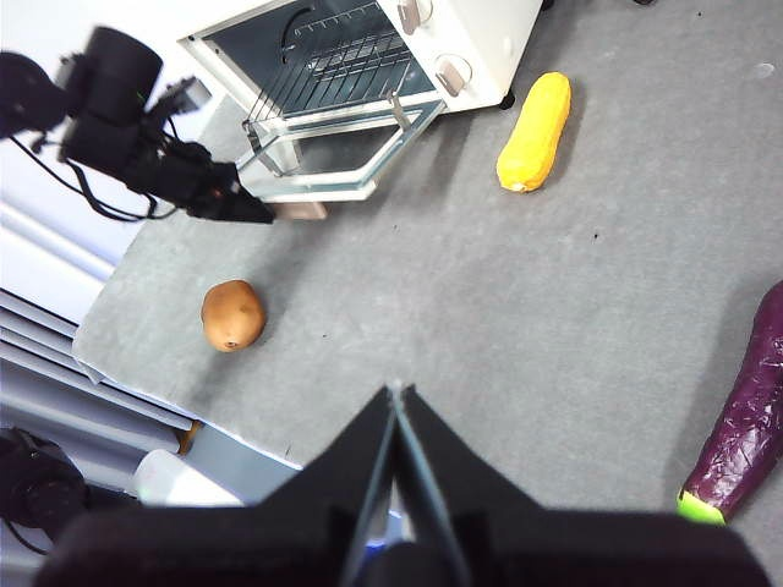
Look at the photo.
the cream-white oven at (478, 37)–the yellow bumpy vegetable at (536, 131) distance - 9.9 centimetres.
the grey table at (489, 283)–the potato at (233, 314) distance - 27.3 centimetres.
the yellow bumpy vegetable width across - 4.2 centimetres.
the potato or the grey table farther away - The potato.
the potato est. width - 6.5 centimetres.
